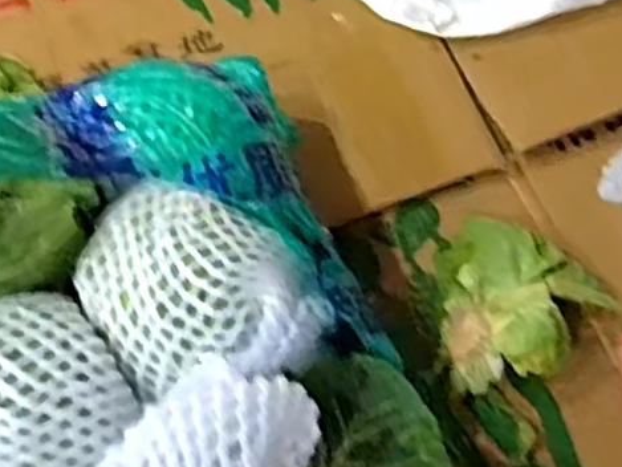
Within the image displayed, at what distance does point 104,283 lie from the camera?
527mm

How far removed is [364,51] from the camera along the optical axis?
71.6 centimetres

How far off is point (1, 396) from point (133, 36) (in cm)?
37.4

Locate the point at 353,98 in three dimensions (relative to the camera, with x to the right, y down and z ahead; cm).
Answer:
(3.5, -11.1, 70.2)

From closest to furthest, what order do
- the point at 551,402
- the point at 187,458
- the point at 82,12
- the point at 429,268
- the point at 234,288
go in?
the point at 187,458 → the point at 234,288 → the point at 551,402 → the point at 429,268 → the point at 82,12

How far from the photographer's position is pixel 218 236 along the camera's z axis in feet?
1.70

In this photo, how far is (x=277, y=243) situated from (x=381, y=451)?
149 millimetres

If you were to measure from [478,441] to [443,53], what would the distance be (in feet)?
1.04

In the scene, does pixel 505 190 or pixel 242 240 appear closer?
pixel 242 240

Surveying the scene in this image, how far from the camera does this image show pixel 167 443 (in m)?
0.43

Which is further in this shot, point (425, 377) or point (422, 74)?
point (422, 74)

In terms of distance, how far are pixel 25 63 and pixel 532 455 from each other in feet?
1.71

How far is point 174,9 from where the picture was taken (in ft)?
2.51

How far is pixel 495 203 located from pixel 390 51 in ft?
0.53

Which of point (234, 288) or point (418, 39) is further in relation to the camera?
point (418, 39)

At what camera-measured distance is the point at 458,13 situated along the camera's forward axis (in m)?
0.71

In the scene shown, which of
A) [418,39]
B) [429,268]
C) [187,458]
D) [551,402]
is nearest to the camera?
[187,458]

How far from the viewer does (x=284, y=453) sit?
464 millimetres

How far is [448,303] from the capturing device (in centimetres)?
60.8

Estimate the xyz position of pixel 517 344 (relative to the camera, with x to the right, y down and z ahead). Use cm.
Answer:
(13.4, 7.2, 55.1)

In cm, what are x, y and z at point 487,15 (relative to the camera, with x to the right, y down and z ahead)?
(14.9, -18.5, 70.7)

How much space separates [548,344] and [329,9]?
0.36 meters

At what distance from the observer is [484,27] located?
707 millimetres
